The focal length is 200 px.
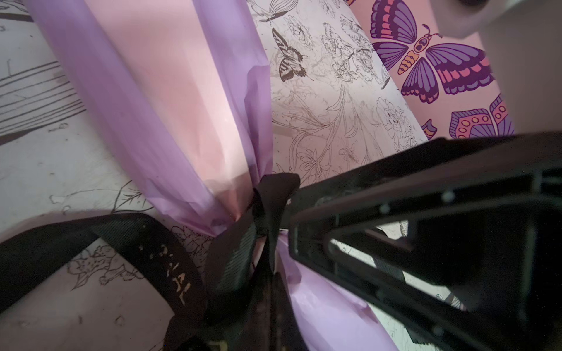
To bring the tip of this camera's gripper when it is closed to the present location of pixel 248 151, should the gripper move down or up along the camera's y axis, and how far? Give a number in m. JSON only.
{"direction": "up", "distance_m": 0.061}

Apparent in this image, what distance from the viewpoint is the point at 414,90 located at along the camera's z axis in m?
0.52

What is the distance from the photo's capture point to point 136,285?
113mm

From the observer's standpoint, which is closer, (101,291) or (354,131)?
(101,291)

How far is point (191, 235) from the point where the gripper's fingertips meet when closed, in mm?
68

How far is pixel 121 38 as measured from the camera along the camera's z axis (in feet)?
0.29

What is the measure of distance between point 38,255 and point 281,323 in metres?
0.11

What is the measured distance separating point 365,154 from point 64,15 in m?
0.32

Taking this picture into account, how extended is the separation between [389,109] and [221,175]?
0.44m

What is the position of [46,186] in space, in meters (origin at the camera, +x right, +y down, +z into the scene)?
(-0.122, 0.008, 0.107)

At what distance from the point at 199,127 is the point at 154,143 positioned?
2.2 centimetres

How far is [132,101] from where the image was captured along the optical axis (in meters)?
0.09

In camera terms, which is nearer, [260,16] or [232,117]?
[232,117]

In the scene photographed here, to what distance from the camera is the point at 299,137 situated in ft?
0.76

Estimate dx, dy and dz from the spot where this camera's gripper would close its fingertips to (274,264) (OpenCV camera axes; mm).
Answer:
(3, -11, -3)

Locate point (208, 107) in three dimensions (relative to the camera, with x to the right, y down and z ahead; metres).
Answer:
(-0.029, -0.028, 0.094)

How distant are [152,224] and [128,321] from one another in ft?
0.16

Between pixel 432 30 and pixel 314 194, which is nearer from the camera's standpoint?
pixel 314 194

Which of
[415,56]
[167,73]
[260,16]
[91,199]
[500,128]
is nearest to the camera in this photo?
[167,73]

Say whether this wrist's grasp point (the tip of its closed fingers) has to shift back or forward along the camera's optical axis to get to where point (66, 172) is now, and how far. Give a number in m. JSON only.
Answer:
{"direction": "forward", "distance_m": 0.020}

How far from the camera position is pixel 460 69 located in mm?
450

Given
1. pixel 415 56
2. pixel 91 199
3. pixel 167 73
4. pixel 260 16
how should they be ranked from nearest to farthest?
1. pixel 167 73
2. pixel 91 199
3. pixel 260 16
4. pixel 415 56

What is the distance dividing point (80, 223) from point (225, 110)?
9.3 centimetres

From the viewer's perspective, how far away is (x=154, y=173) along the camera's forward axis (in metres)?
0.10

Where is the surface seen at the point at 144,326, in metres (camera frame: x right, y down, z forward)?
(-0.069, 0.080, 0.108)

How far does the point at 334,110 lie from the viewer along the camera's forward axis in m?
0.29

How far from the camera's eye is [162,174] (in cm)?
9.8
